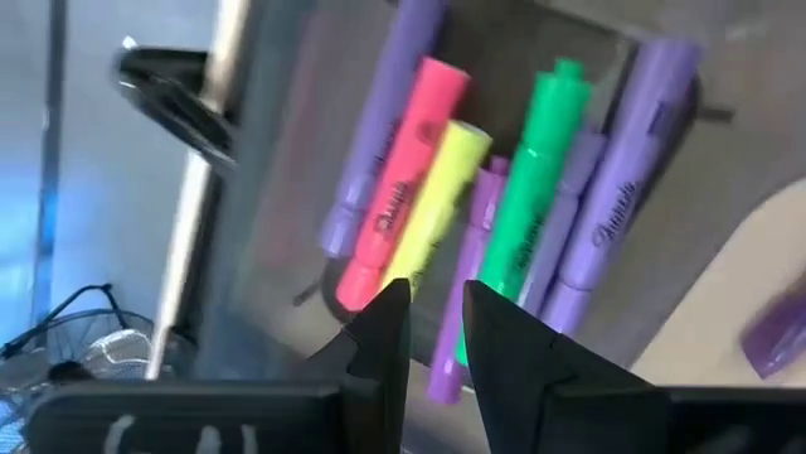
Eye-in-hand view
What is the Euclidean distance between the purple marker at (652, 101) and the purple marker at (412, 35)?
3.5 inches
